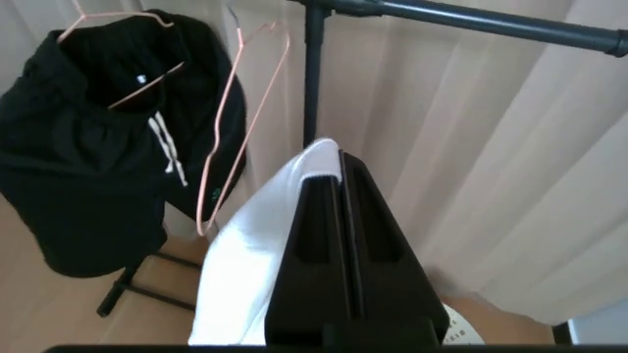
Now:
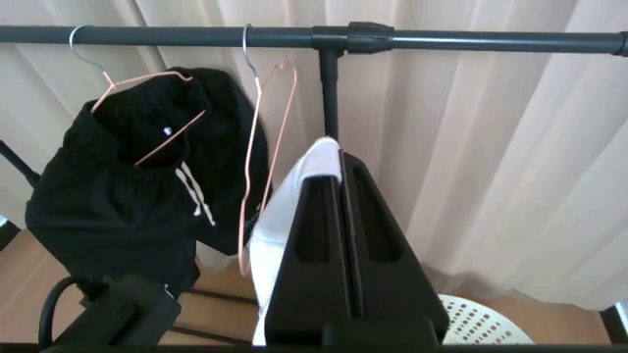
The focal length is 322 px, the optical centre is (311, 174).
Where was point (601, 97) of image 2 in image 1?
[587, 107]
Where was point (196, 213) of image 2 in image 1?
[168, 170]
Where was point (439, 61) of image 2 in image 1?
[433, 46]
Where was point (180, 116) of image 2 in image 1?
[156, 64]
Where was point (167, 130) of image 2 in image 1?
[141, 78]
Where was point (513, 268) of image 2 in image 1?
[478, 268]
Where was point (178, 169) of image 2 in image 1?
[151, 118]
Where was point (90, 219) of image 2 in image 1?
[47, 158]
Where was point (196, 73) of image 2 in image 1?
[177, 19]
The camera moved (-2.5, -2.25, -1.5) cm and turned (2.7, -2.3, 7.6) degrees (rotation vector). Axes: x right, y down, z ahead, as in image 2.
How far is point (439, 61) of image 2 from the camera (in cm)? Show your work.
Same point in image 1: (433, 46)
Lens distortion: small
Without the rotation = (433, 46) rotated by (-2.7, 2.3, -7.6) degrees = (428, 46)
Disparity in y = 46 - 61 = -15 px
Pixels from centre = 46 - 174 = -128 px
Depth = (focal length × move down - pixels from centre × move ahead) / disparity = (322 × (-2.25) - (-128) × (-1.5)) / (-15) = (-724.5 - 192) / (-15) = -916.5 / (-15) = 61.1 cm
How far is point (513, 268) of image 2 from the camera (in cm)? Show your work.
Same point in image 1: (478, 268)
Lens distortion: small
Without the rotation = (478, 268) rotated by (-2.7, 2.3, -7.6) degrees = (510, 262)
Disparity in y = 262 - 268 = -6 px, too small to triangulate
Depth ≈ 113.4 cm
